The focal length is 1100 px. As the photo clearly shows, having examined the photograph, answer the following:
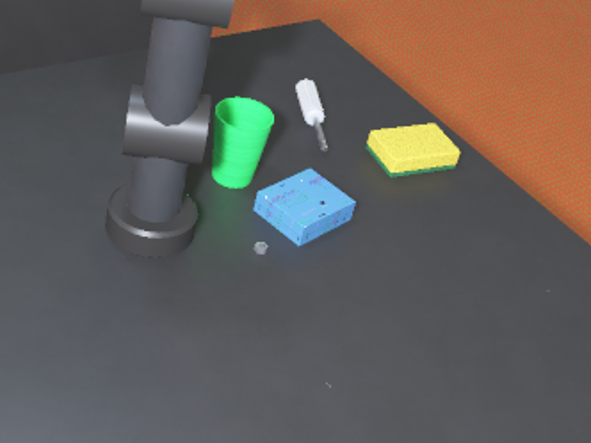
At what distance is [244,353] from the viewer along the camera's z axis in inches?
42.53

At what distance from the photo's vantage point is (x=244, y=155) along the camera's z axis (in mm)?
1246

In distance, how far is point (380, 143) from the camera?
53.92 inches

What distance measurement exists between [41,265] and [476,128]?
1.968 m

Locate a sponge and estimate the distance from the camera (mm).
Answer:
(412, 150), 1368 mm

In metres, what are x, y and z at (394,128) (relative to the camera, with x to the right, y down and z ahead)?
(0.127, -0.119, 1.399)

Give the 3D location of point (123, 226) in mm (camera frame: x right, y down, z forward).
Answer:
(-177, 5, 1140)

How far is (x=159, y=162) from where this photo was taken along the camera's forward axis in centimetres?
110.2

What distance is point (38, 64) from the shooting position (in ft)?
5.786

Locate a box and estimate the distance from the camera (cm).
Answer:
(303, 207), 123.3 cm

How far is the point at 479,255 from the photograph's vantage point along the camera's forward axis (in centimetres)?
127.5

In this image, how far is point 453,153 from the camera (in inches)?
54.50

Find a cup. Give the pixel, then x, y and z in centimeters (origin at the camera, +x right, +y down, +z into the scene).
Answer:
(237, 143), at (-6.5, -8.8, 123.2)

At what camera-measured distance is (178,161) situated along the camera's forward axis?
110.3 centimetres

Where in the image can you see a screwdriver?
(312, 109)
